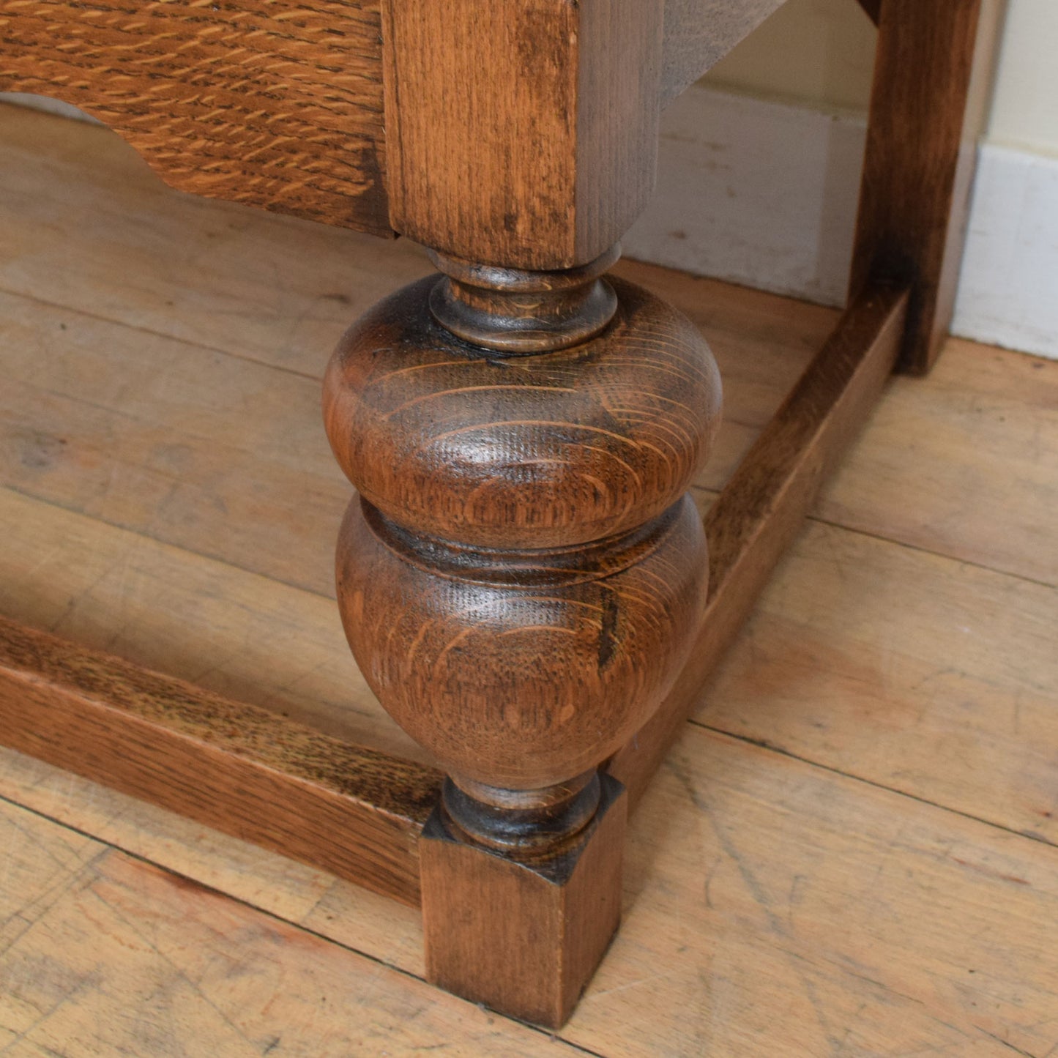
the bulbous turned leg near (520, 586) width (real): 14 cm.
